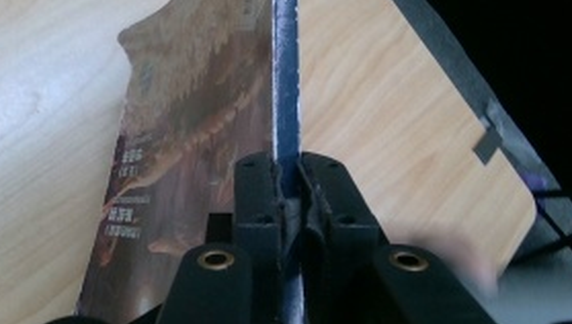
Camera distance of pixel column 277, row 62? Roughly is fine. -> Close to 112 millimeters.
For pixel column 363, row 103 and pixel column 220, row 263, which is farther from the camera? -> Pixel column 363, row 103 is the more distant one.
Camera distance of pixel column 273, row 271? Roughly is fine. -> I'd say 80 millimeters.
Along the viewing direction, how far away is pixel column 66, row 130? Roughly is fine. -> Roughly 284 millimeters from the viewpoint.
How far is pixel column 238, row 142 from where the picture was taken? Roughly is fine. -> Its depth is about 140 millimeters.
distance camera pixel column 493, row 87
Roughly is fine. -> 1505 millimeters or so.
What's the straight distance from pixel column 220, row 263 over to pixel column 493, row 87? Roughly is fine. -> About 1603 millimeters, straight-line.
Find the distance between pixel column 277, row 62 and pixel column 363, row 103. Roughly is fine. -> Best guess: 312 millimeters.
